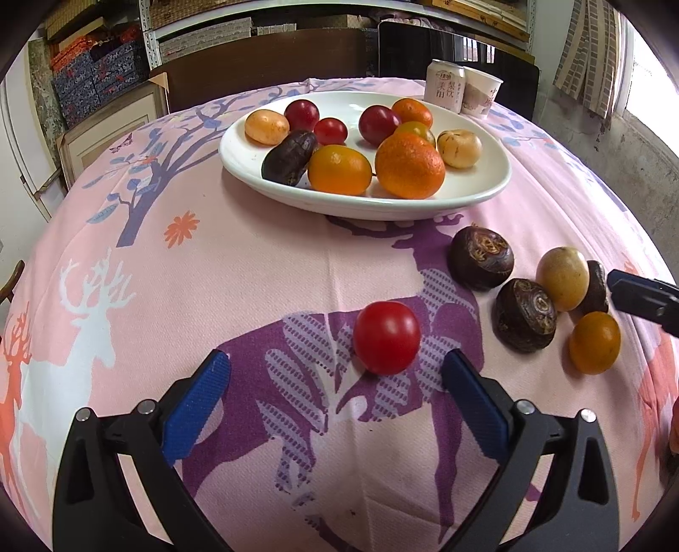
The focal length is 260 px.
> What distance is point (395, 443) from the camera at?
9.2 centimeters
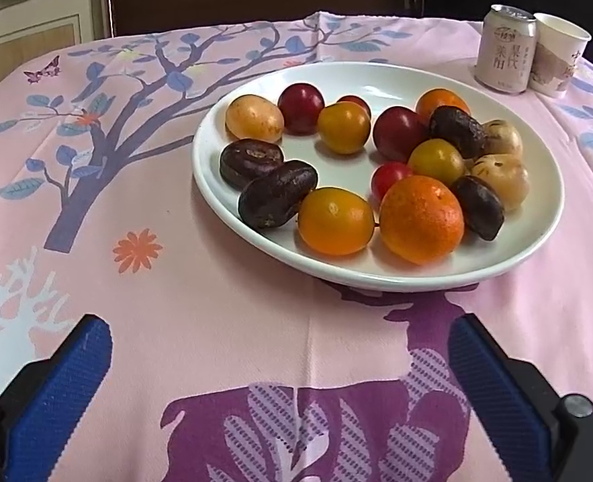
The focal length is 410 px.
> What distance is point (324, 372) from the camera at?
19.0 centimeters
